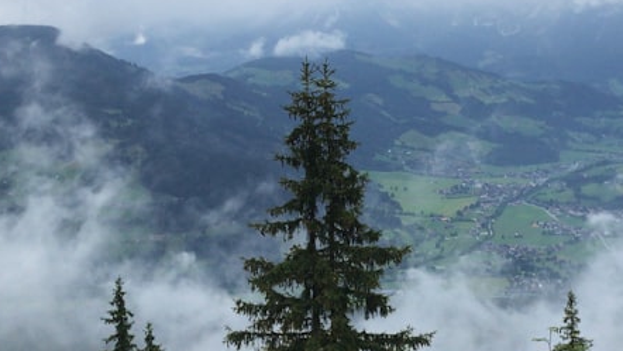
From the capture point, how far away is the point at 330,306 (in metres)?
17.0

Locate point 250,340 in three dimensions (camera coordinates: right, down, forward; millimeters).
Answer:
(-1589, 4638, 19188)

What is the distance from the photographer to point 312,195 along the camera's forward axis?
17.6m

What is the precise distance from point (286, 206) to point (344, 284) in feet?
8.79

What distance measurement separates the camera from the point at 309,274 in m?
17.8

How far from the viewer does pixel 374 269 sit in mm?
18618

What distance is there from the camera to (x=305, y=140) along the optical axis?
58.4 ft

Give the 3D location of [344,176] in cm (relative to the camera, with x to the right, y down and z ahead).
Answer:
(96, 5, 1740)

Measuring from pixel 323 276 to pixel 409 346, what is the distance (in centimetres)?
341

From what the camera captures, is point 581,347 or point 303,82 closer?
point 581,347

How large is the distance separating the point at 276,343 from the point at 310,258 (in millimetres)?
2744

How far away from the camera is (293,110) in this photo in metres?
17.8

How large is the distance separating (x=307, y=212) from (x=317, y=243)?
114 cm

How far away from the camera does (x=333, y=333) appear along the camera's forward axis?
58.0ft

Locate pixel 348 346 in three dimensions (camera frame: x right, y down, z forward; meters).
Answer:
(1.09, 4.52, 17.66)

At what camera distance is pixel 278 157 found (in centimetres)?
1842

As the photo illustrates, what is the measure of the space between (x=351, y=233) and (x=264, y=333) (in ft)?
12.3

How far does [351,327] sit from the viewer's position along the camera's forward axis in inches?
699

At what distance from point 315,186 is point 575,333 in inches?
303
